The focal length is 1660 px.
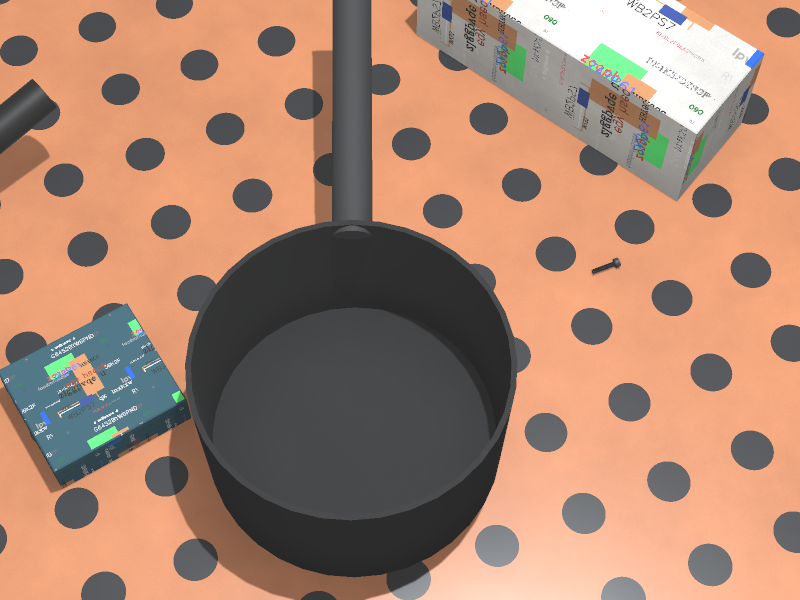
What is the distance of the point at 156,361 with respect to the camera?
0.924 meters

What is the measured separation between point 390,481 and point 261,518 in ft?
0.308

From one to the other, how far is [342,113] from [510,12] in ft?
0.450

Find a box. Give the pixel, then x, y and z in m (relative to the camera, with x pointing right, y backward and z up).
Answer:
(95,395), at (-0.168, -0.914, -0.053)

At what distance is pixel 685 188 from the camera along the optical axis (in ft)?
3.294

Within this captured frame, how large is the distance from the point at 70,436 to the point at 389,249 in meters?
0.201

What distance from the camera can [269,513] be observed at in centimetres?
83.2

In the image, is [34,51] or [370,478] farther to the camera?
[34,51]

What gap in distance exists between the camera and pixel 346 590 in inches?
35.07

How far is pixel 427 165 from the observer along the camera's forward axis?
101.7 centimetres

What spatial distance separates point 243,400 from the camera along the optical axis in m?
0.938

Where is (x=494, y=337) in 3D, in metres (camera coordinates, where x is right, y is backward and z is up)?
(0.051, -0.888, -0.020)

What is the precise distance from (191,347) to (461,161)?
24.6cm

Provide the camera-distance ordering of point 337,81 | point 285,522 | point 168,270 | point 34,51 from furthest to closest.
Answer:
point 34,51 > point 168,270 > point 337,81 > point 285,522

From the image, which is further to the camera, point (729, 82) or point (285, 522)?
point (729, 82)

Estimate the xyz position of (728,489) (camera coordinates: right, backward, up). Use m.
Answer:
(0.182, -0.919, -0.105)

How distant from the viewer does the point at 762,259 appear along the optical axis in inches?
38.88

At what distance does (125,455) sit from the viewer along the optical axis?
926 mm
